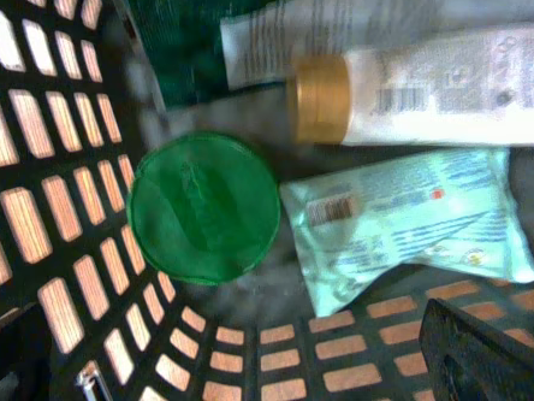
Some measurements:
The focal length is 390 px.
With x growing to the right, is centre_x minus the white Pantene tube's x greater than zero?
no
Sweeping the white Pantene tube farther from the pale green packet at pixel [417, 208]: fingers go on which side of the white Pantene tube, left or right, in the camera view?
left
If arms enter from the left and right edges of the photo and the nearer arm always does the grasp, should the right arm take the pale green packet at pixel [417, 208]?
yes
